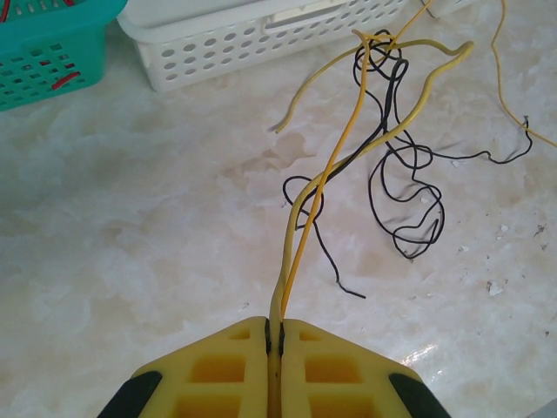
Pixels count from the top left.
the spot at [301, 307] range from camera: 26.0 centimeters.
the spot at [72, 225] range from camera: 24.3 centimeters.
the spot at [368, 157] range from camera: 29.8 centimeters.
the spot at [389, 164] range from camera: 30.1 centimeters.
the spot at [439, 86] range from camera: 32.8 centimeters.
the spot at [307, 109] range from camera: 29.6 centimeters.
